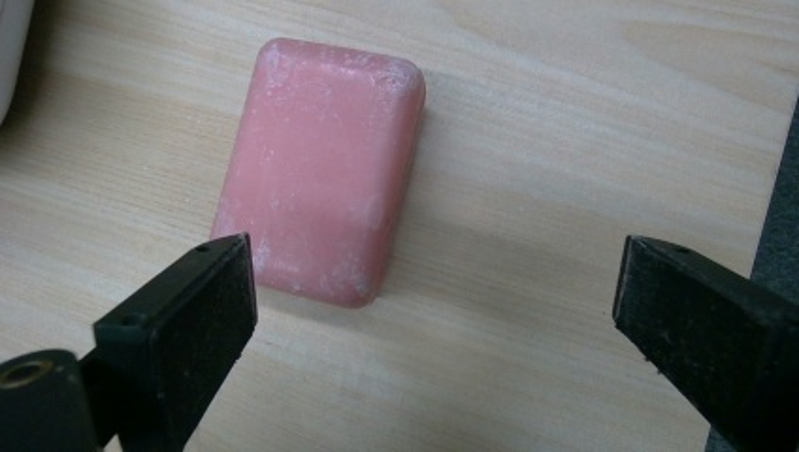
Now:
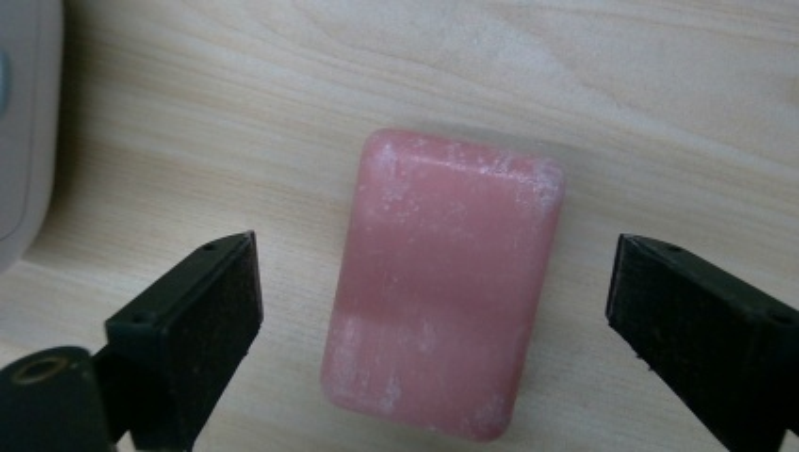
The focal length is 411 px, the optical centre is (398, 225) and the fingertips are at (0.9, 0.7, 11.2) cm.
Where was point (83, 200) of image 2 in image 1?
[38, 121]
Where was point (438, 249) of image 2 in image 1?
[308, 126]
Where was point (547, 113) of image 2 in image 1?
[429, 48]
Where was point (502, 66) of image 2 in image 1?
[394, 11]
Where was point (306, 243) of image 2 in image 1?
[222, 157]
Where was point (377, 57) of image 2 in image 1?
[293, 4]
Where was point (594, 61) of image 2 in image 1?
[469, 7]
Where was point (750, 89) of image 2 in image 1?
[593, 29]
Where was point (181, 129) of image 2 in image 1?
[128, 61]
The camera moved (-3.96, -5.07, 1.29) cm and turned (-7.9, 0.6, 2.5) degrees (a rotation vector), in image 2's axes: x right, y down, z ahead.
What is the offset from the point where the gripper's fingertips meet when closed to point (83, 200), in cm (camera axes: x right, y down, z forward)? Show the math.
Same point in image 1: (38, 121)
Lens distortion: small
With the camera's turn undone = (38, 121) rotated by (7.9, -0.6, -2.5) degrees = (9, 74)
Shift in y = 74 - 200 = -126 px
Pixels from centre = 74 - 225 = -151 px
Depth = (focal length · move down - pixels from centre · move ahead) / shift = (411 · (-5.07) - (-151) · 1.29) / (-126) = (-2083.77 - (-194.79)) / (-126) = -1888.98 / (-126) = 15.0 cm
Right of the camera = (x - centre x) · depth / focal length = (83 - 398) · 15.0 / 411 = -11.5 cm
Down from the camera = (y - centre y) · depth / focal length = (200 - 225) · 15.0 / 411 = -0.9 cm
From the fingertips = (right, down, depth) - fingertips = (-11.5, -0.9, 15.0) - (0.9, 0.7, 11.2) = (-12.4, -1.6, 3.8) cm
Is that point where the fingertips would close? no
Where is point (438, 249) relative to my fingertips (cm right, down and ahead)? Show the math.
Same point in image 1: (308, 126)
Lens distortion: small
With the camera's turn undone = (308, 126) rotated by (7.9, -0.6, -2.5) degrees = (294, 68)
Shift in y = 68 - 249 = -181 px
Pixels from centre = 68 - 225 = -157 px
Depth = (focal length · move down - pixels from centre · move ahead) / shift = (411 · (-5.07) - (-157) · 1.29) / (-181) = (-2083.77 - (-202.53)) / (-181) = -1881.24 / (-181) = 10.4 cm
Right of the camera = (x - centre x) · depth / focal length = (438 - 398) · 10.4 / 411 = 1.0 cm
Down from the camera = (y - centre y) · depth / focal length = (249 - 225) · 10.4 / 411 = 0.6 cm
From the fingertips = (right, down, depth) - fingertips = (1.0, 0.6, 10.4) - (0.9, 0.7, 11.2) = (0.1, -0.1, -0.8) cm
Is that point where the fingertips would close? yes
